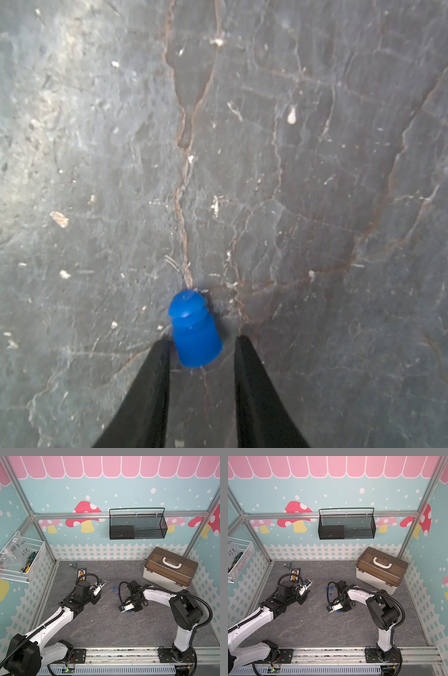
Which vertical way does the arm shift, in its camera's picture, to aim straight at the stopper at <193, 329>? I'd say up.
